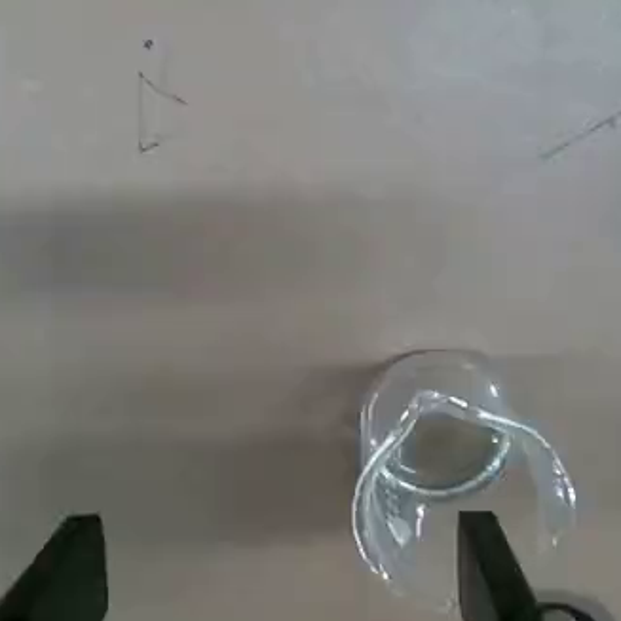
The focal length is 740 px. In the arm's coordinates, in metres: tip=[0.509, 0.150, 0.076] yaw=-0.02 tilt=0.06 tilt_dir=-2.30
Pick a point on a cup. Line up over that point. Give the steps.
Cup: pixel (451, 475)
Going straight down, the gripper lands at: (309, 411)
Error right in the image ≈ 0.043 m
Error up in the image ≈ -0.020 m
Image right, in the arm's axes = (cos(yaw), sin(yaw)) = (cos(-0.02), sin(-0.02)) = (1.000, -0.020)
Image up, in the arm's axes = (-sin(yaw), cos(yaw)) = (0.020, 1.000)
Move = error right × image right + error up × image up = 0.043 × (1.000, -0.020) + (-0.020) × (0.020, 1.000) = (0.043, -0.021) m
Target = tip + move = (0.509, 0.150) + (0.043, -0.021) = (0.552, 0.129) m
Length of the move = √(0.043² + (-0.021)²) = 0.048 m
Lined up already (within 0.02 m)? 0.048 ≥ 0.02, so no
